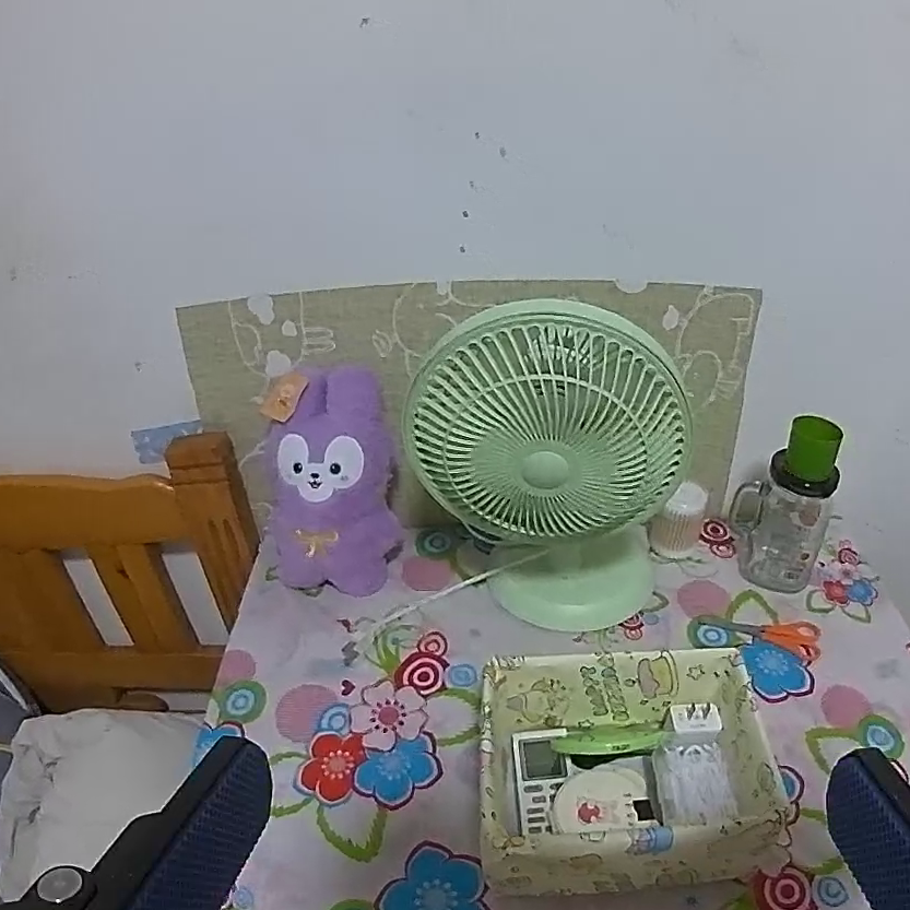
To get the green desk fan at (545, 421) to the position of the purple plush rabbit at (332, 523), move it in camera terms 8.2 inches left, 2.5 inches down and 7.0 inches forward.
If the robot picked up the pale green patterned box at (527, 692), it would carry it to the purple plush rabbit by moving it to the left in the frame.
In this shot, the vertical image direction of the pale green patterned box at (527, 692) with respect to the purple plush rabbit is down.
